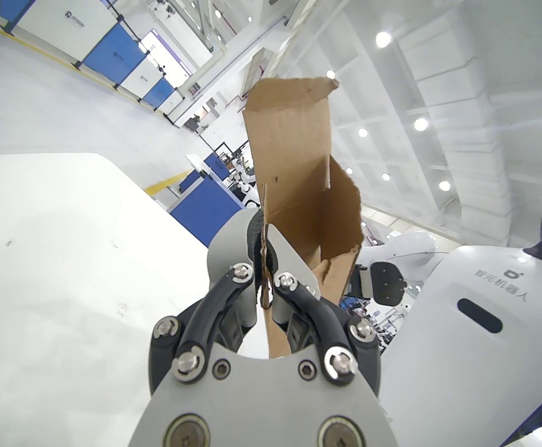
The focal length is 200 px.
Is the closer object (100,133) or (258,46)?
(100,133)

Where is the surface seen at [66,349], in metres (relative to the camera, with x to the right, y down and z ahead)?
(-0.222, 0.135, 0.209)

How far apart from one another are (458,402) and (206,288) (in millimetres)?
533

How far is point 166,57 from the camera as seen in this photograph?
4.947 metres

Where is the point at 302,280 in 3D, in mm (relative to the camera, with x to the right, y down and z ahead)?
(18, 23, 91)

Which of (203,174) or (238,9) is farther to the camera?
(238,9)

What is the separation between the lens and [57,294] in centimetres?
23.9

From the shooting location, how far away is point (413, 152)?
4.053 metres

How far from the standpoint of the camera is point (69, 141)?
1599 mm

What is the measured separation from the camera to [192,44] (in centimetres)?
517.5

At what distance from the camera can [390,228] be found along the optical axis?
18.363ft

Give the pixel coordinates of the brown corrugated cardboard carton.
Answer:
(296, 186)

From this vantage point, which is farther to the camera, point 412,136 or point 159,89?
point 159,89

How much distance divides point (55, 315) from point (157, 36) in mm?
7051

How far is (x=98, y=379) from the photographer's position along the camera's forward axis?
0.213 meters

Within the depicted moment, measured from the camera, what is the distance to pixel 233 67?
15.975 ft

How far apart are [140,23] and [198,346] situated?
284.08 inches

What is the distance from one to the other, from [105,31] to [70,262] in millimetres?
4413
